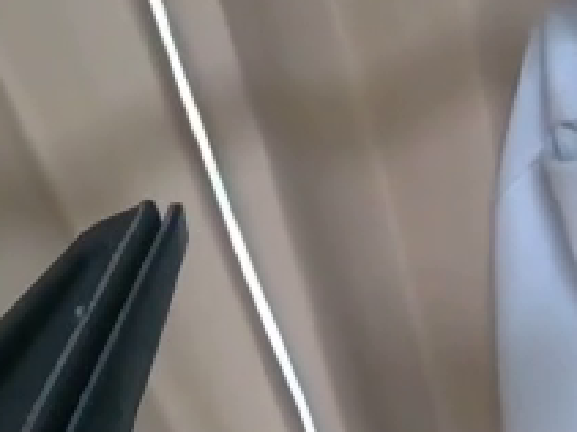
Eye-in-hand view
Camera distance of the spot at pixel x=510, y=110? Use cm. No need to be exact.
56 centimetres
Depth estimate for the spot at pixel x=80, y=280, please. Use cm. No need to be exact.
14 centimetres
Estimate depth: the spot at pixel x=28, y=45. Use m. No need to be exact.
0.51 metres
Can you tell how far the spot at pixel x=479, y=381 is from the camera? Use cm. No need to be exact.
74 centimetres
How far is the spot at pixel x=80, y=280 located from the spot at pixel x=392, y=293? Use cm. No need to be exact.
53 centimetres
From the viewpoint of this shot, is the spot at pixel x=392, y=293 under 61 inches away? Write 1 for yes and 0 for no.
1
